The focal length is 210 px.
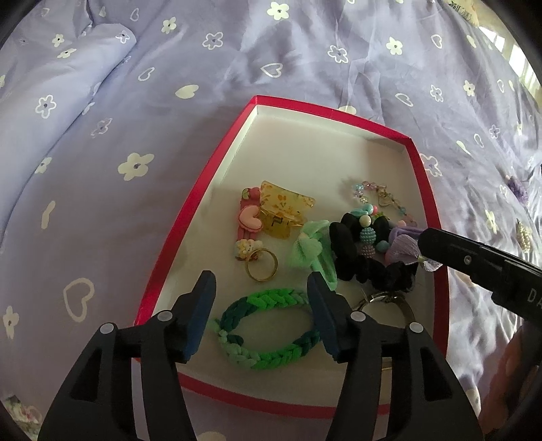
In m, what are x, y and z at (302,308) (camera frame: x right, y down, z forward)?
(0.027, 0.057, 0.131)

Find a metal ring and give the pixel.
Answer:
[386, 299]

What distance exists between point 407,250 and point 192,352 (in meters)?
0.143

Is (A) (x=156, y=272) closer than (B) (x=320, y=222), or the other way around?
(A) (x=156, y=272)

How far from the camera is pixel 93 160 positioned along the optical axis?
19.6 cm

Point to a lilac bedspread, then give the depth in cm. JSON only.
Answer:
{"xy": [101, 163], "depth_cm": 19.3}

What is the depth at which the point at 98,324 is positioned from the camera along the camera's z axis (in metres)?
0.108

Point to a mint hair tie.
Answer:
(311, 251)

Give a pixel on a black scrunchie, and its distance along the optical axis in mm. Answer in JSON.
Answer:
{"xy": [366, 265], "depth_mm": 132}

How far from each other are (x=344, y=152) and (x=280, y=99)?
0.100 m

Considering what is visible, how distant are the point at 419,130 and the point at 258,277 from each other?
1.073ft

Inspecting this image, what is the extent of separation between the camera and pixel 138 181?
0.181 metres

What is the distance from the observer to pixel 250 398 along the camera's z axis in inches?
3.48

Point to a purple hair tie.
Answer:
(404, 246)

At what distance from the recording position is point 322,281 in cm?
9.9

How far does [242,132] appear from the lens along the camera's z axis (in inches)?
8.32

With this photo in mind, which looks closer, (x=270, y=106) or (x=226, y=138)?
(x=226, y=138)

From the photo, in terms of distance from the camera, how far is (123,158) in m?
0.196

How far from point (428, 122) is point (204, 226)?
0.384 m

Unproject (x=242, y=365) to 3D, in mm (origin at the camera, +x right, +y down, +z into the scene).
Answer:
(-11, 85, 105)

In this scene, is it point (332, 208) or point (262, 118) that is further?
point (262, 118)

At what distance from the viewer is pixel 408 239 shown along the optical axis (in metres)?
0.122

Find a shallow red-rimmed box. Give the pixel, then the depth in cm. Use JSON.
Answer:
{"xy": [189, 210], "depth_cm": 14.6}
